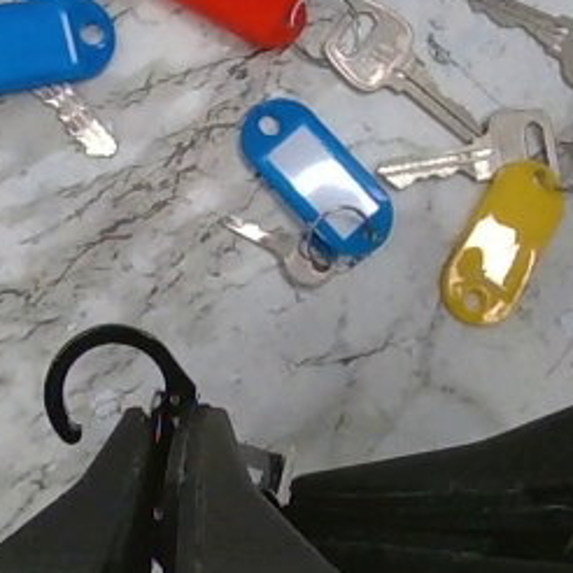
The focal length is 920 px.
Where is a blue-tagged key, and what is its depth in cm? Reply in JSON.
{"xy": [17, 45], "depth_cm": 22.7}
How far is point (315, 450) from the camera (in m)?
0.24
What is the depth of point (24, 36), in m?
0.23
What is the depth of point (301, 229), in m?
0.24
